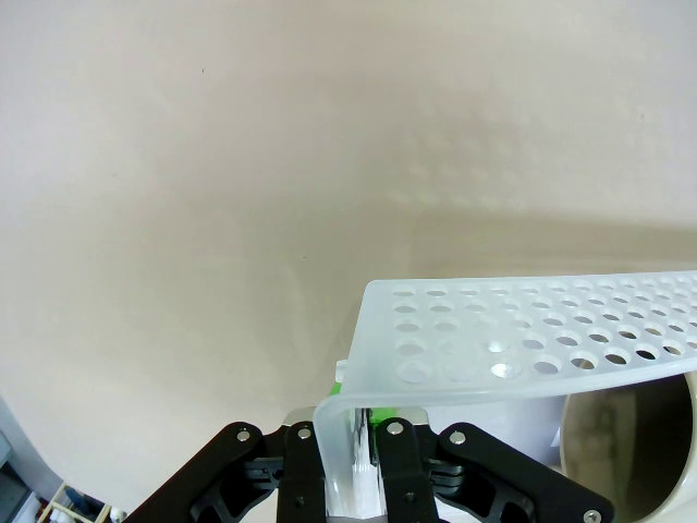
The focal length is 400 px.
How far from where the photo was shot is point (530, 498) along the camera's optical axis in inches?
2.70

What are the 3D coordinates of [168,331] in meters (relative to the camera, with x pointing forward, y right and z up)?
(0.203, -0.101, -0.036)

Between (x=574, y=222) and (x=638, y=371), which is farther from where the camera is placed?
(x=574, y=222)

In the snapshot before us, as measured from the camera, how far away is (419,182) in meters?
0.151

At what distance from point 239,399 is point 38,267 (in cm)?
15.8

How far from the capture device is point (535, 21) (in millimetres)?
115

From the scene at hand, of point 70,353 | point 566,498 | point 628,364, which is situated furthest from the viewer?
point 70,353

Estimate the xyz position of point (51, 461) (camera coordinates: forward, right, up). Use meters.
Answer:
(0.342, -0.364, -0.239)

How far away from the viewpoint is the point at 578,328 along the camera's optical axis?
10.7 centimetres

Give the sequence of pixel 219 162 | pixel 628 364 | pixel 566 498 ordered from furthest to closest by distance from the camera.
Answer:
1. pixel 219 162
2. pixel 628 364
3. pixel 566 498

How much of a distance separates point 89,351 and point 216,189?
163 millimetres

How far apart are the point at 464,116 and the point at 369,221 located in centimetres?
5.7

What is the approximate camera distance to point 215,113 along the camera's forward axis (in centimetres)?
14.7

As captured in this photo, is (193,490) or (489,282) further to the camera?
(489,282)

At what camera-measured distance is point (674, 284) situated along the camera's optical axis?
12.6 cm

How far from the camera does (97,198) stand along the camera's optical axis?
17.1 centimetres

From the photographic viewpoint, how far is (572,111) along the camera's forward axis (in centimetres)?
12.8

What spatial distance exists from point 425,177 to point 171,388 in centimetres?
19.7

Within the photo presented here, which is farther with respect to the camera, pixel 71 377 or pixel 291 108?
pixel 71 377

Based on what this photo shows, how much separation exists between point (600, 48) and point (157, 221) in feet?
0.681

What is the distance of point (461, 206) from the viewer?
153 mm

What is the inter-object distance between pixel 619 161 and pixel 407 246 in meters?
0.099

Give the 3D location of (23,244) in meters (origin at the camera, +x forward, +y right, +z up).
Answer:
(0.194, -0.211, 0.015)
